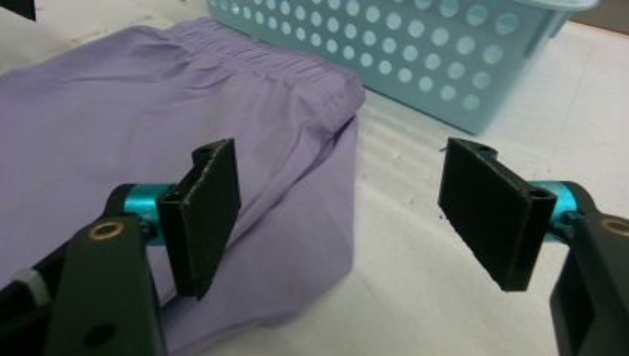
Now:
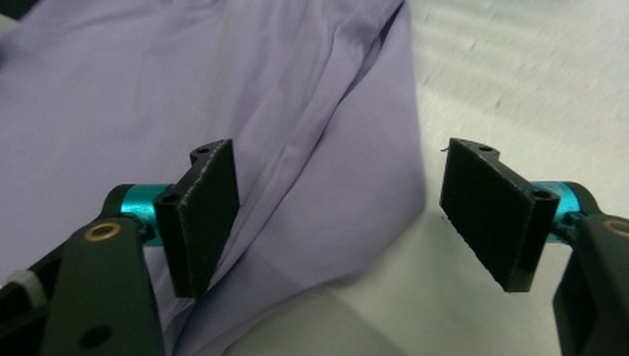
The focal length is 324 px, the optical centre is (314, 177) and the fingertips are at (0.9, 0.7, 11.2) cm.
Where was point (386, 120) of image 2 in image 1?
[330, 201]
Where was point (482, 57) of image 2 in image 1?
[406, 165]
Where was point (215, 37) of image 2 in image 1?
[203, 114]
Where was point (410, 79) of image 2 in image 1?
[351, 173]
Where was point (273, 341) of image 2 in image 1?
out of view
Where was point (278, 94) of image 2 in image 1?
[251, 162]
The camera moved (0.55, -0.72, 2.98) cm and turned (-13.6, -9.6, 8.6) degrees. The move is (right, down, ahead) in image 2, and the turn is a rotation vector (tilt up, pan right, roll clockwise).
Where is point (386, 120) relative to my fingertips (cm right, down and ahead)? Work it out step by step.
Match in image 1: (330, 201)
Lens distortion: small
Corrected for the turn = (330, 201) rotated by (13.6, 9.6, -8.6) degrees = (384, 116)
Shift in y = 116 - 120 = -4 px, too small to triangulate
Estimated depth: about 11.0 cm
Right of the camera = (x - centre x) * depth / focal length = (386 - 314) * 11.0 / 324 = 2.4 cm
Down from the camera = (y - centre y) * depth / focal length = (120 - 177) * 11.0 / 324 = -1.9 cm
Offset = (right, down, depth) - fingertips = (2.4, -1.9, 11.0) - (0.9, 0.7, 11.2) = (1.5, -2.6, -0.2) cm
If I closed now, would that point be between the fingertips? no
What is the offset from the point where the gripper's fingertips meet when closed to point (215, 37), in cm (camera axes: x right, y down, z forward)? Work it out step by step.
Match in image 1: (203, 114)
Lens distortion: small
Corrected for the turn = (203, 114) rotated by (13.6, 9.6, -8.6) degrees = (241, 48)
Shift in x = 241 - 215 = 26 px
Pixels from centre = 241 - 314 = -73 px
Depth = (focal length * move right - pixels from centre * move ahead) / shift = (324 * 0.55 - (-73) * 2.98) / 26 = (178.2 - (-217.54)) / 26 = 395.74 / 26 = 15.2 cm
Right of the camera = (x - centre x) * depth / focal length = (215 - 314) * 15.2 / 324 = -4.6 cm
Down from the camera = (y - centre y) * depth / focal length = (37 - 177) * 15.2 / 324 = -6.6 cm
Offset = (right, down, depth) - fingertips = (-4.6, -6.6, 15.2) - (0.9, 0.7, 11.2) = (-5.5, -7.3, 4.0) cm
If I closed now, would that point be between the fingertips? no
